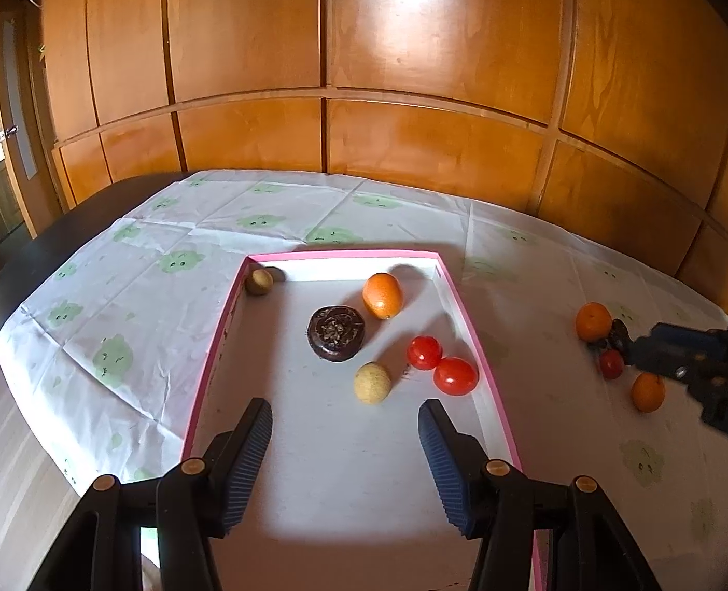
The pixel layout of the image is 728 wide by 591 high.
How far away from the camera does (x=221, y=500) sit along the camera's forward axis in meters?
0.060

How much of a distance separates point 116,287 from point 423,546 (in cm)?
39.6

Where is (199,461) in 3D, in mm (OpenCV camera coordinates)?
(-44, 44, 69)

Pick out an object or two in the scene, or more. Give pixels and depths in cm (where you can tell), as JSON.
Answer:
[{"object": "pale yellow fruit", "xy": [373, 383], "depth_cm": 19.4}, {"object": "dark round fruit", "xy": [336, 332], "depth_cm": 22.2}, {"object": "pink-rimmed white tray", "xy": [471, 321]}]

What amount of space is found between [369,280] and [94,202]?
71.4 centimetres

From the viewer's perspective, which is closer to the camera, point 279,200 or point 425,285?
point 425,285

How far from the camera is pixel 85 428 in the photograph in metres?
0.162

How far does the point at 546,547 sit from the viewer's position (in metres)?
0.125

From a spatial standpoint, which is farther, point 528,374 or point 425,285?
point 425,285

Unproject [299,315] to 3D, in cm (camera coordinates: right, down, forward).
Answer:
(-5.4, 1.7, 26.5)

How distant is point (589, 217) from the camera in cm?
45.1

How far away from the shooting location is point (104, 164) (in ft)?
2.263

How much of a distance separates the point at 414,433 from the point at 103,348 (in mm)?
284

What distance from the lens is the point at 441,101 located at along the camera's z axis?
433 mm

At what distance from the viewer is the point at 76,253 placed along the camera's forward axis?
1.172 ft

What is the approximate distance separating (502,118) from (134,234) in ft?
1.972

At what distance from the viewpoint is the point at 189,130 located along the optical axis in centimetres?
57.4

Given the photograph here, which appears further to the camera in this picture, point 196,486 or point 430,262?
point 430,262
